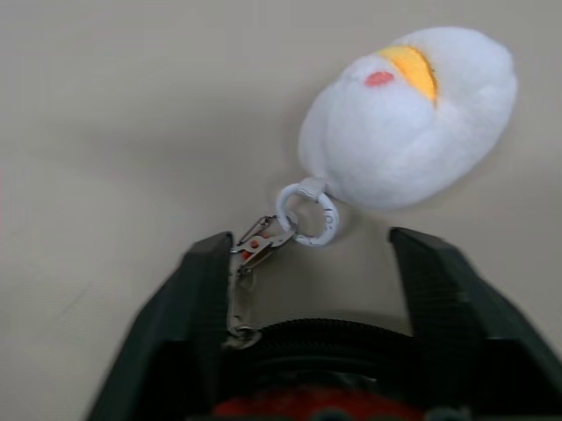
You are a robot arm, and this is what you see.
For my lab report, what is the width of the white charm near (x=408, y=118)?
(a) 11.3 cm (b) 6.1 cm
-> b
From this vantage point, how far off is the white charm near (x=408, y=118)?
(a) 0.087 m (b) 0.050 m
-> a
